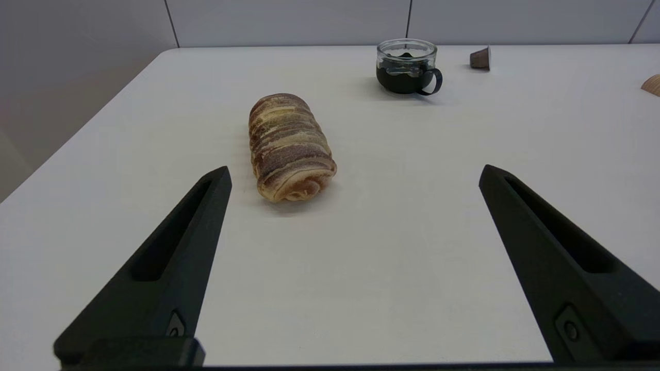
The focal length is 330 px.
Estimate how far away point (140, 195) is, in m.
0.30
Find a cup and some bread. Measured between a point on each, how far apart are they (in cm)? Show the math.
Cup: pixel (406, 70), depth: about 41.0 cm
Bread: pixel (294, 166), depth: about 26.3 cm
Gap in the image plane: about 17.7 cm
Depth gap = 41.0 - 26.3 = 14.7 cm
Straight-line distance = sqrt(gap in the image plane^2 + depth gap^2) = sqrt(17.7^2 + 14.7^2) = 23.0 cm
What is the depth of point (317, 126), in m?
0.32
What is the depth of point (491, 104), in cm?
42.0
